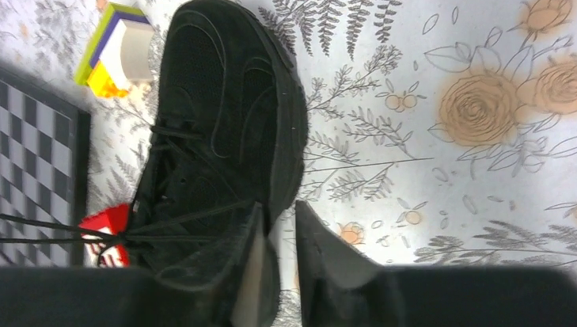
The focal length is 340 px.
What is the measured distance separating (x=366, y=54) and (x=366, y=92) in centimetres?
2.4

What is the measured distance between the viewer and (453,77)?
0.20 metres

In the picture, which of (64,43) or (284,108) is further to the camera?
(64,43)

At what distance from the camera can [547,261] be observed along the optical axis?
196 mm

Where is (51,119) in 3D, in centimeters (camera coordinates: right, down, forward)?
(-28.0, -5.1, 39.3)

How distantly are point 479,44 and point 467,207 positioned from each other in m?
0.10

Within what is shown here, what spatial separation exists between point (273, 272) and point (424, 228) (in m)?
0.13

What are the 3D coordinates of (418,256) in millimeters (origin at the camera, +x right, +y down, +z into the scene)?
(87, 62, 232)

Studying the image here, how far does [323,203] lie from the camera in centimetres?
26.0

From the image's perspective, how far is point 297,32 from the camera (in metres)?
0.25

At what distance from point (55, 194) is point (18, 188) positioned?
0.10 m

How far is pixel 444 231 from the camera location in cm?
22.1

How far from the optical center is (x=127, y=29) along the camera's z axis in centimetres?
29.1

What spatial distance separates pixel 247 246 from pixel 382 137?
149 millimetres

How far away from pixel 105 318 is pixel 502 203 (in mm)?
222

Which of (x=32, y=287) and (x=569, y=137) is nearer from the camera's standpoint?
(x=32, y=287)

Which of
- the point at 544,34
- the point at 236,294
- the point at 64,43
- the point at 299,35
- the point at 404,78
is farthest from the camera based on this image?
the point at 64,43

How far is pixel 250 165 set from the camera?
211mm

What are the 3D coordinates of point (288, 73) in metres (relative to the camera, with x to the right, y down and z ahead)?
(0.000, -0.063, 0.241)

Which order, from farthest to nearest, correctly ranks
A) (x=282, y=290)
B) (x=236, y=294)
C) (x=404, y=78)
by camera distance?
(x=282, y=290) → (x=404, y=78) → (x=236, y=294)

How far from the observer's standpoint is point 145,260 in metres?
0.22

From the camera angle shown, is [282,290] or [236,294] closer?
[236,294]

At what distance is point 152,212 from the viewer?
219 millimetres
